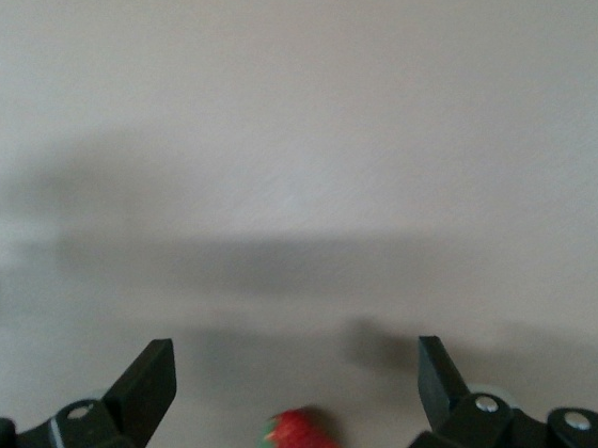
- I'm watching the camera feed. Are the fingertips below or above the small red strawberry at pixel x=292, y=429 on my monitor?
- Above
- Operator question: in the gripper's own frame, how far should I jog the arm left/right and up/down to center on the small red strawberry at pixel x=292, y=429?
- 0.006 meters left and 0.070 meters down
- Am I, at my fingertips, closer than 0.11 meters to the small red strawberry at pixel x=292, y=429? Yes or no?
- Yes
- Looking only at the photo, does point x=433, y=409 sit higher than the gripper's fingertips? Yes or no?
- No
